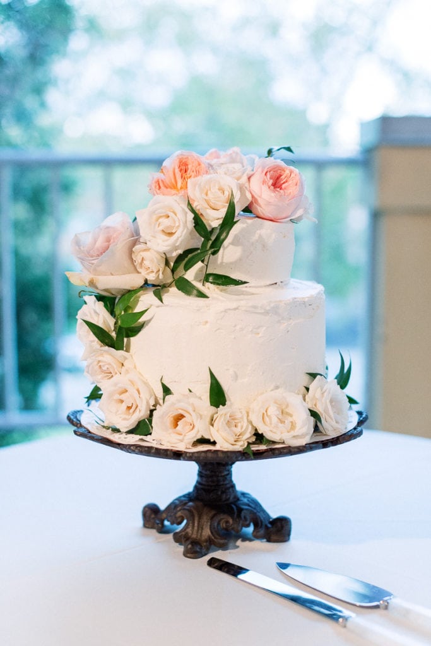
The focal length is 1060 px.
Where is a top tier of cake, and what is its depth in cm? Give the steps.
Pixel: (257, 252)
Opposite edges: (209, 264), (294, 243)
Size in pixels = sqrt((294 - 209)^2 + (264 - 243)^2) = 88 px
Physical size ≈ 8.7 cm
Distance = focal length * physical size / size in pixels = 1060 * 8.7 / 88 = 104.8 cm
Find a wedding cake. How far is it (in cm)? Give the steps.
Pixel: (207, 311)
Opposite edges: (188, 154), (222, 448)
Size in pixels = sqrt((222 - 188)^2 + (448 - 154)^2) = 296 px
Physical size ≈ 28.7 cm
Distance = focal length * physical size / size in pixels = 1060 * 28.7 / 296 = 102.8 cm
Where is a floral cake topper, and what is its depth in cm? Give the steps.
Pixel: (187, 222)
Opposite edges: (71, 280), (294, 168)
Size in pixels = sqrt((294 - 71)^2 + (280 - 168)^2) = 250 px
Physical size ≈ 24.2 cm
Distance = focal length * physical size / size in pixels = 1060 * 24.2 / 250 = 102.6 cm
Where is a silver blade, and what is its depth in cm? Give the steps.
Pixel: (282, 590)
Opposite edges: (209, 559), (351, 617)
Size in pixels = sqrt((351 - 209)^2 + (617 - 559)^2) = 153 px
Physical size ≈ 13.4 cm
Distance = focal length * physical size / size in pixels = 1060 * 13.4 / 153 = 92.8 cm
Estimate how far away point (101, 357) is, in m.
1.047
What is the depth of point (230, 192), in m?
0.995
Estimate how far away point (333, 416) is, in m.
1.022
